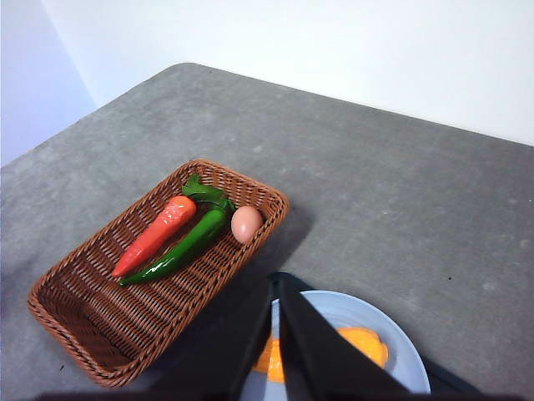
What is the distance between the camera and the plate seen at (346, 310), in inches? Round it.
It's roughly 16 inches from the lens.

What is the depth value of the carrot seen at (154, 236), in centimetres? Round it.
50 centimetres from the camera.

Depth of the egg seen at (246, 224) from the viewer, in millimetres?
I'd say 482 millimetres.

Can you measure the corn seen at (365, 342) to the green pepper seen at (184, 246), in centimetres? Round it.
Close to 25 centimetres.

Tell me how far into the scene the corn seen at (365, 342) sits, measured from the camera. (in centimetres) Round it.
Somewhere near 36 centimetres.

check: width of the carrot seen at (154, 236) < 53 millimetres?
Yes

